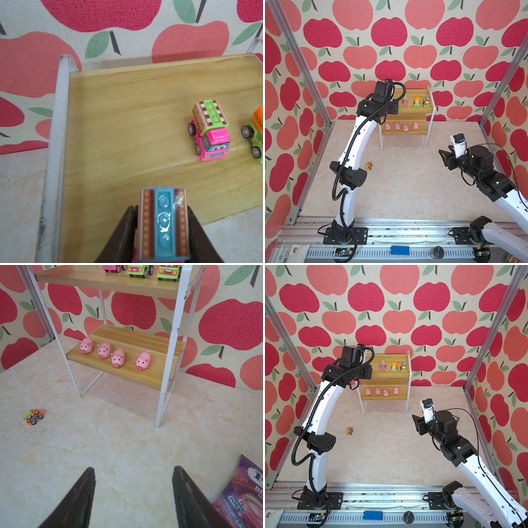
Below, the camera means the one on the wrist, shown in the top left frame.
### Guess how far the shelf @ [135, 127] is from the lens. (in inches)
Around 7 in.

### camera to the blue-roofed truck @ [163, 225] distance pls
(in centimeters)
About 7 cm from the camera.

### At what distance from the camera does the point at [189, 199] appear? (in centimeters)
Maybe 13 cm.

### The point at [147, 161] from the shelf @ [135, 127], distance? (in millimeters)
approx 39 mm

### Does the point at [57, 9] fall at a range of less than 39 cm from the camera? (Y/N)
Y

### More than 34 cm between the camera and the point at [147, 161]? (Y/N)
N

